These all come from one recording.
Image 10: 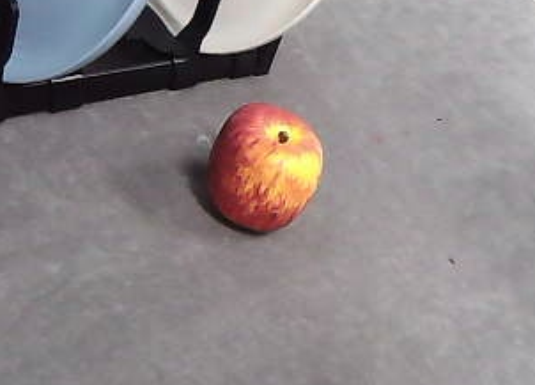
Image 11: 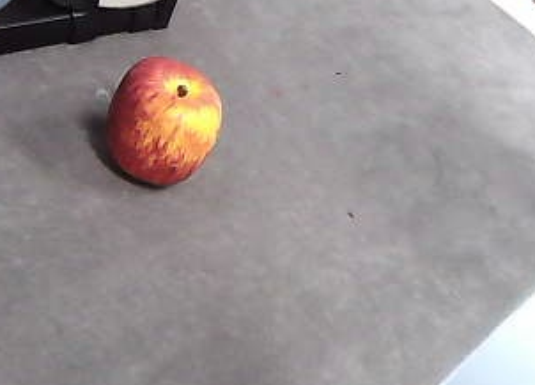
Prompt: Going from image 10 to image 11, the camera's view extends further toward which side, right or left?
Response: Right

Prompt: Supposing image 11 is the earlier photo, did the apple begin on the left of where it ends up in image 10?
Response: Yes

